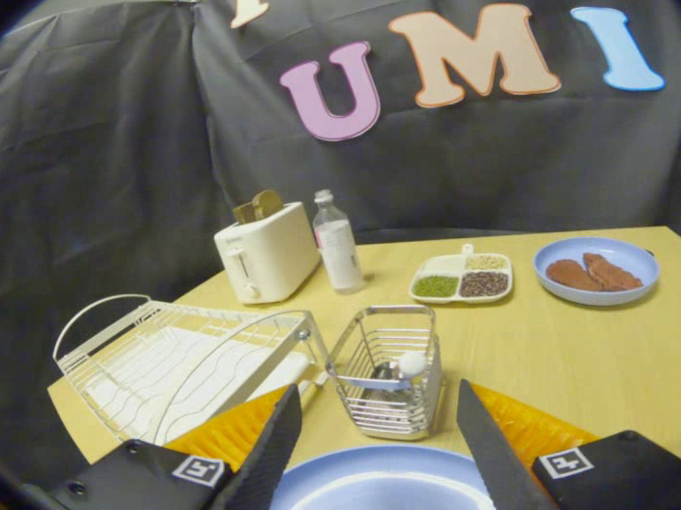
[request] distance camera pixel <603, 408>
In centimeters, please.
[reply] About 17.4 cm.
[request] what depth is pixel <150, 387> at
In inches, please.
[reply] It's about 15.8 in away.
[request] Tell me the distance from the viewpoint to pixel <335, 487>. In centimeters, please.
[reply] Close to 19.9 cm.
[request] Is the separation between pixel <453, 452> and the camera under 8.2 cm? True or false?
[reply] false
